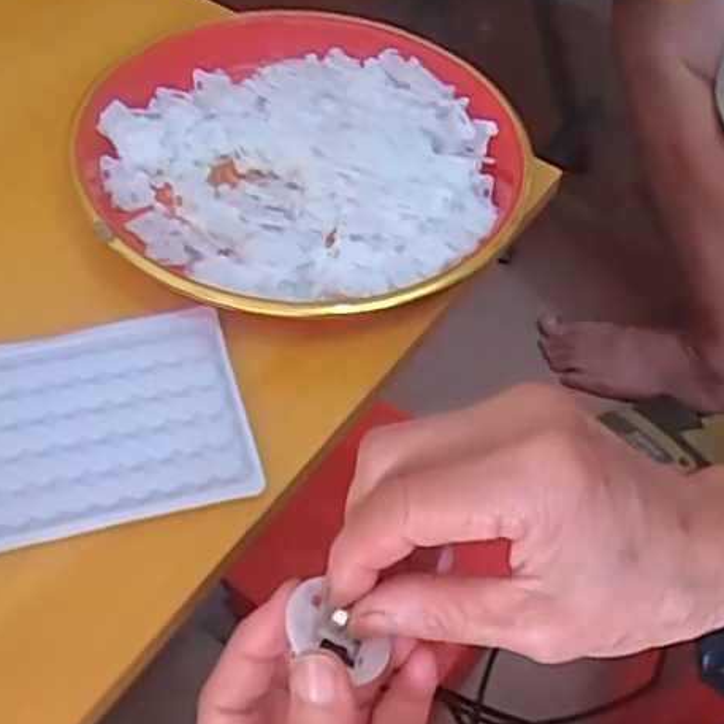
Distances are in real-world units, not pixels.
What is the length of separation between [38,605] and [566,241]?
947 millimetres

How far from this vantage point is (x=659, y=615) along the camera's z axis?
0.795 feet

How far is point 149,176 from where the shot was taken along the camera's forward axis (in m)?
0.44

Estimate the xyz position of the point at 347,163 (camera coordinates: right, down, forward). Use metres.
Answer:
(-0.007, -0.097, 0.441)

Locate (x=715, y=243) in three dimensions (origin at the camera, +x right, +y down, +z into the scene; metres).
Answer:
(0.336, -0.113, 0.867)

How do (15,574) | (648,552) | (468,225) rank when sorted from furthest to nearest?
(468,225), (15,574), (648,552)

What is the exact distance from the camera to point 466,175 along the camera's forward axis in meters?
0.45

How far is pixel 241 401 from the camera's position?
1.222ft

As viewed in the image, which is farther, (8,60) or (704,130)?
(704,130)

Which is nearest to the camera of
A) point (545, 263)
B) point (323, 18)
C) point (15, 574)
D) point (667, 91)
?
point (15, 574)

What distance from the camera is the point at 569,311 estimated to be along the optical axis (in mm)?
1204

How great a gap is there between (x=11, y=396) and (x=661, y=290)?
0.99 metres

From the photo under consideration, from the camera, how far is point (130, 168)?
0.44 metres

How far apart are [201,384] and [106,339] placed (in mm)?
48

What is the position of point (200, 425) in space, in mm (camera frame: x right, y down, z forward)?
(-66, 26, 363)

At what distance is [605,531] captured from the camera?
23.0 centimetres

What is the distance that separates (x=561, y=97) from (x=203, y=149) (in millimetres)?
814

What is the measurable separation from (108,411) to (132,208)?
11.6 centimetres

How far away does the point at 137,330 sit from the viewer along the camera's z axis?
15.28 inches

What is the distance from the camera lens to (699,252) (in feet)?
2.87

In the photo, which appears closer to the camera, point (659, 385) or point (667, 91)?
point (667, 91)

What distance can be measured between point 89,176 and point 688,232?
0.62 m

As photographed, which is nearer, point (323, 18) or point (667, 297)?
point (323, 18)
